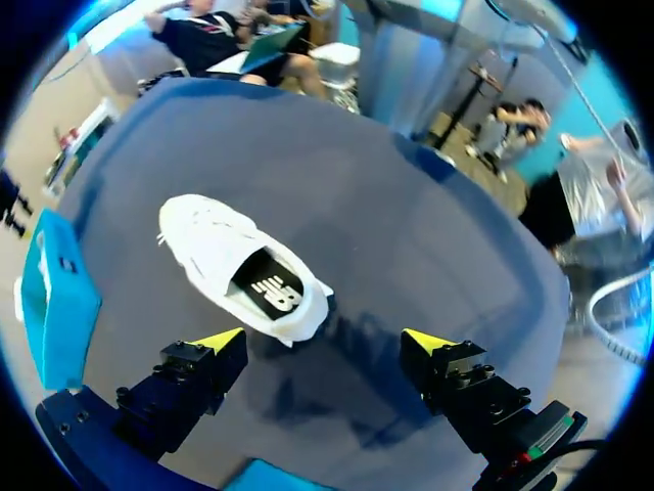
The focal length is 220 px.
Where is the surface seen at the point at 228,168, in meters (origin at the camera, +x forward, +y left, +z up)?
(0.343, 0.174, 0.148)

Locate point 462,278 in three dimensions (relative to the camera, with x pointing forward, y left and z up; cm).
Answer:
(30.3, -22.6, -4.7)

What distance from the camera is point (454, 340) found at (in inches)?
10.68

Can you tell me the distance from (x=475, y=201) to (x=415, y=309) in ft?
0.877

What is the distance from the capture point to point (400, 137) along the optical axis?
391mm

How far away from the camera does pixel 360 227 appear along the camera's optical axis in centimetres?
31.9

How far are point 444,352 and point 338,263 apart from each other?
0.756ft

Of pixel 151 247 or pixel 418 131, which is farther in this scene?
pixel 418 131

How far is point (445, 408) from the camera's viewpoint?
53 millimetres

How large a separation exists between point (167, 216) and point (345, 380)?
1.075 ft

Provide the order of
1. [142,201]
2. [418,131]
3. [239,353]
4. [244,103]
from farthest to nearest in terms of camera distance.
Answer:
[418,131]
[244,103]
[142,201]
[239,353]

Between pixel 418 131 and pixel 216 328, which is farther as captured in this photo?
pixel 418 131

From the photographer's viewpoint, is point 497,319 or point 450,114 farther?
point 450,114

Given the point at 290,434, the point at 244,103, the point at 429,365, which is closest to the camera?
the point at 429,365

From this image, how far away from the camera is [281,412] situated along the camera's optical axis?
0.751 feet

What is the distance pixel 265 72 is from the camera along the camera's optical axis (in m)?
0.881

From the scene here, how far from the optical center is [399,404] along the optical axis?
23.9 cm

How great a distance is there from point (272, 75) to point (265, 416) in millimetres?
1479

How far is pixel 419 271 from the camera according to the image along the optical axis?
303 mm

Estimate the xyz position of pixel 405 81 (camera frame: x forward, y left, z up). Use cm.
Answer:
(47.6, -24.5, 51.6)

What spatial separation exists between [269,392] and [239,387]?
1.67 inches

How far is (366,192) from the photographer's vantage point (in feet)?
1.112

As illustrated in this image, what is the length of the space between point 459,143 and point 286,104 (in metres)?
1.822
